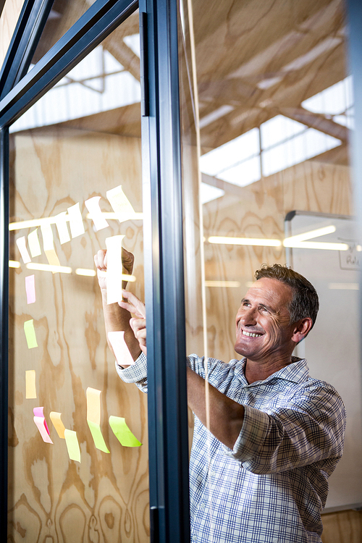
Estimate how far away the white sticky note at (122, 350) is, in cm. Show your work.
Endpoints: (115, 331), (126, 365)
Real size ≈ 8.6 cm
Apparent size = sqrt((126 - 115)^2 + (365 - 331)^2) = 36 px
Focal length ≈ 470 px
Distance = focal length * real size / apparent size = 470 * 8.6 / 36 = 112.3 cm
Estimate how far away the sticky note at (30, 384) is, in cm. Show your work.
Endpoints: (29, 370), (31, 398)
Real size ≈ 9.7 cm
Apparent size = sqrt((31 - 29)^2 + (398 - 370)^2) = 28 px
Distance = focal length * real size / apparent size = 470 * 9.7 / 28 = 162.8 cm
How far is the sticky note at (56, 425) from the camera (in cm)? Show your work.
Endpoints: (54, 411), (61, 438)
Real size ≈ 8.3 cm
Apparent size = sqrt((61 - 54)^2 + (438 - 411)^2) = 28 px
Distance = focal length * real size / apparent size = 470 * 8.3 / 28 = 139.3 cm
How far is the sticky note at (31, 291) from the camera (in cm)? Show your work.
Endpoints: (29, 275), (31, 303)
Real size ≈ 9.5 cm
Apparent size = sqrt((31 - 29)^2 + (303 - 275)^2) = 28 px
Distance = focal length * real size / apparent size = 470 * 9.5 / 28 = 159.5 cm
